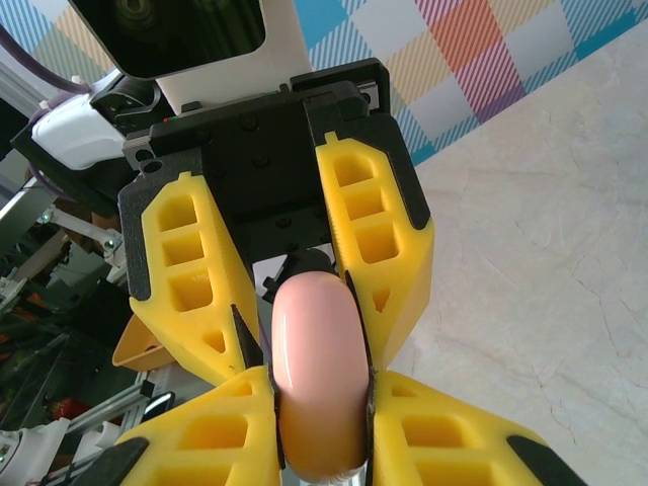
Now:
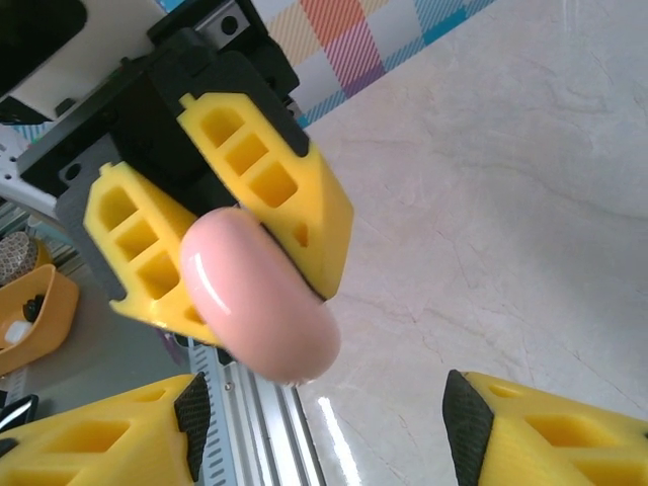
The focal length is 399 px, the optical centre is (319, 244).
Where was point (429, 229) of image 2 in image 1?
[568, 277]
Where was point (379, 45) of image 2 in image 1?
[519, 64]
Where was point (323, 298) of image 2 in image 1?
moved
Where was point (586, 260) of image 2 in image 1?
out of view
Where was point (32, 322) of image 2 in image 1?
hidden
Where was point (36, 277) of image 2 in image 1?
hidden
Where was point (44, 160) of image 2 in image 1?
moved
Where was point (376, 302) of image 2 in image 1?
[495, 355]
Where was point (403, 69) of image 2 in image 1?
[547, 90]
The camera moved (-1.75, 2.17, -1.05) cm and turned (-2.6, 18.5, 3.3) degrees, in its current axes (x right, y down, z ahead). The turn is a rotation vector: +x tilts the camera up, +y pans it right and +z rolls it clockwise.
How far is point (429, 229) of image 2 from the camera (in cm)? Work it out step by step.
Same point in image 1: (568, 277)
Lens distortion: small
Corrected for the turn = (568, 277) rotated by (2.6, -18.5, -3.3) degrees = (415, 247)
Parallax in y = 247 - 229 = 18 px
Pixels from centre = 247 - 244 = 3 px
Depth = (focal length * move down - pixels from centre * move ahead) / parallax = (399 * 2.17 - 3 * (-1.05)) / 18 = (865.83 - (-3.15)) / 18 = 868.98 / 18 = 48.3 cm
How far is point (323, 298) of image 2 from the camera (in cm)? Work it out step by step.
Same point in image 1: it moved, so can't triangulate
Depth by eye: about 10.3 cm
